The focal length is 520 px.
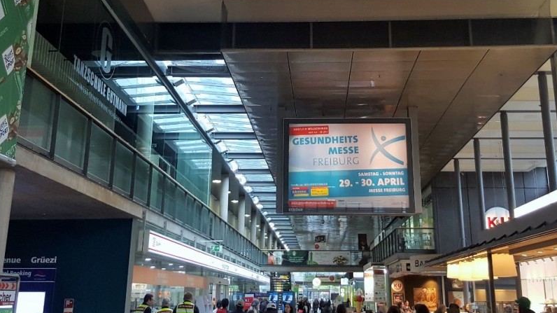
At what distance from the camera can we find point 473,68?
8596 mm

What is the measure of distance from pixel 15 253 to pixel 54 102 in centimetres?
381

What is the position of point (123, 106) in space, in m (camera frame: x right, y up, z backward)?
(-2.91, 0.94, -9.71)

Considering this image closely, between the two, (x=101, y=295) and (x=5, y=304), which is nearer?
(x=5, y=304)

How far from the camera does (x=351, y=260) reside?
36997mm

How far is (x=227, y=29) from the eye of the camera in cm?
843

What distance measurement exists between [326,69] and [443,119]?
3474 millimetres

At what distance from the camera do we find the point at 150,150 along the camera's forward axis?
1146 centimetres

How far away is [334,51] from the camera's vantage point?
8220 millimetres

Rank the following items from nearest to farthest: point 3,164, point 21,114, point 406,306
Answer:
point 3,164
point 21,114
point 406,306

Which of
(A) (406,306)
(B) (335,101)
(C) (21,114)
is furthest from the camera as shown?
(A) (406,306)

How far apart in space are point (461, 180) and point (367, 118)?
1478cm

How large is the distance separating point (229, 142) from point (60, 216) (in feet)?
33.1

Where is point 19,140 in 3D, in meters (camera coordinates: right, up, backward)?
(-2.92, 0.18, -5.82)

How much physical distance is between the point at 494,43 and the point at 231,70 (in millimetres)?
4225

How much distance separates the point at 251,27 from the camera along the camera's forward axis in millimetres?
8404

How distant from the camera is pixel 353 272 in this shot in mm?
36963

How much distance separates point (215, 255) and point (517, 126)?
10.9 m

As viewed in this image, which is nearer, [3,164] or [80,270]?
[3,164]

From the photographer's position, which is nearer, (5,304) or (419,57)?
(5,304)

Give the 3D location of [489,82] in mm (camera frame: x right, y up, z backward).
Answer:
(3727, 1310, -9176)

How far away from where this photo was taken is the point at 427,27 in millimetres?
8102

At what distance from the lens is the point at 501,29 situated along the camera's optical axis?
808 centimetres
